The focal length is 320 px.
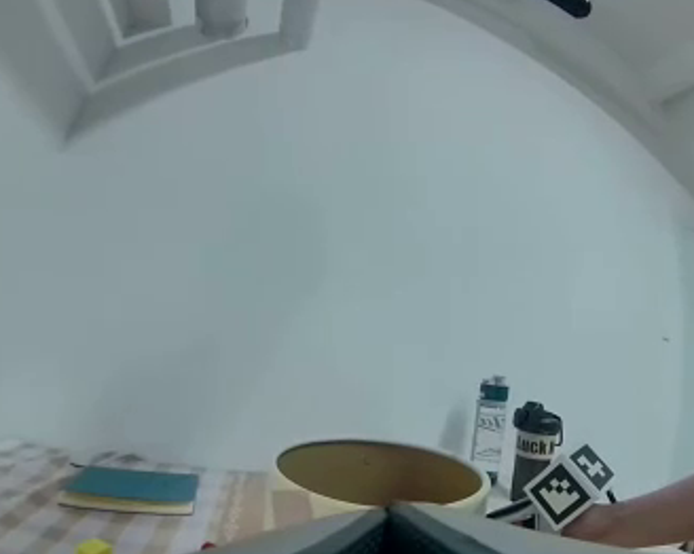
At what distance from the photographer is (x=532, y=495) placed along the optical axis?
0.874 feet

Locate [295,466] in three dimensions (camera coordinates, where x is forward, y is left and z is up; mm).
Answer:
(261, 53, -172)

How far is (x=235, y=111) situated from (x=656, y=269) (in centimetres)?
181.5

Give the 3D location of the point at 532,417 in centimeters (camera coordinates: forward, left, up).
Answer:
(51.3, -36.0, -26.5)

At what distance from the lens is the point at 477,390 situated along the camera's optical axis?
2.520ft

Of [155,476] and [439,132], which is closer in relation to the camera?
[155,476]

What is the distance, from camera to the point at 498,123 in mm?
1003

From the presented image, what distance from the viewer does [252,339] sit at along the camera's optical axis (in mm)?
673

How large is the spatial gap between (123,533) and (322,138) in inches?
35.02

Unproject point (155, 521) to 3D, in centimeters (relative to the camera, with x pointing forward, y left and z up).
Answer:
(34.6, 29.2, -33.2)

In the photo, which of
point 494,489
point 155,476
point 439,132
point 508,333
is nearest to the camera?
point 155,476

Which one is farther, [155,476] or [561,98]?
[561,98]

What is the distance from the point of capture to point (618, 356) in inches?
37.26

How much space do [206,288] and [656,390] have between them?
1.80m

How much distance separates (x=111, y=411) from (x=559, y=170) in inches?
60.39

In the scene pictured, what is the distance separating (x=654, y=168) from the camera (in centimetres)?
134.1

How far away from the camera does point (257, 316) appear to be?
686 millimetres

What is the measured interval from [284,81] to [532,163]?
0.83m

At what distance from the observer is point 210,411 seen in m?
0.62

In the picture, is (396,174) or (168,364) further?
(396,174)

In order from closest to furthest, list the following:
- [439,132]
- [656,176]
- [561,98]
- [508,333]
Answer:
[508,333] → [439,132] → [561,98] → [656,176]

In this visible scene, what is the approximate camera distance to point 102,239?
2.123 ft

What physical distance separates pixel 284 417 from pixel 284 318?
0.22 metres
